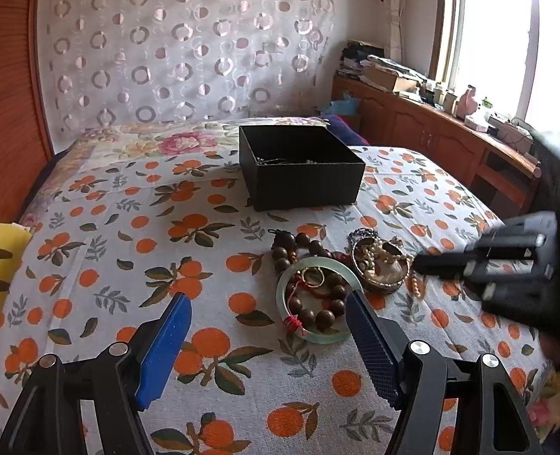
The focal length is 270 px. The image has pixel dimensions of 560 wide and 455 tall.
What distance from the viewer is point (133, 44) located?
4.501 feet

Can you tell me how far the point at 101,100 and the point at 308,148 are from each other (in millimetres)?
2008

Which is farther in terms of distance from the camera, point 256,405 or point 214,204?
point 214,204

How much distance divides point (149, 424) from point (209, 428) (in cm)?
3.9

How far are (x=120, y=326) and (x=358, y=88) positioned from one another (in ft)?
7.128

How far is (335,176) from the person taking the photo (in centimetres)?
28.7

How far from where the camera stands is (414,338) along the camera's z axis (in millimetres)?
183

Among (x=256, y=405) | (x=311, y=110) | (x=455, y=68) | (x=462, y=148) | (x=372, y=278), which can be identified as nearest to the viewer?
(x=256, y=405)

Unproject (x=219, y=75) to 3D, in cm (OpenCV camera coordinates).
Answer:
(-45.7, -118.6, 178.6)

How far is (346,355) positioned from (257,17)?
219.6cm

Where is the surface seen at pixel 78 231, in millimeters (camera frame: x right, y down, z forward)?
(-227, 5, 238)

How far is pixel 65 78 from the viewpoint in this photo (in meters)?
1.274

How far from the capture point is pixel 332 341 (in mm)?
179

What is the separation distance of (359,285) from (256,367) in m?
0.103

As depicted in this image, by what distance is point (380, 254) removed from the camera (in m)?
0.247

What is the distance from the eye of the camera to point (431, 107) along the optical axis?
140.5 centimetres

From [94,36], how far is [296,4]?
1.565 m

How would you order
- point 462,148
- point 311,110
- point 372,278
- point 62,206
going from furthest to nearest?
1. point 311,110
2. point 462,148
3. point 62,206
4. point 372,278

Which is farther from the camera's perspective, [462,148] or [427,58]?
[427,58]

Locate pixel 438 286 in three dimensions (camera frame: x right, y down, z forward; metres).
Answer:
(0.160, 0.059, 0.229)

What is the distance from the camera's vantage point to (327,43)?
1.842 meters

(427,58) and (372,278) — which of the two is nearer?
(372,278)

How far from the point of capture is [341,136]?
4.282ft
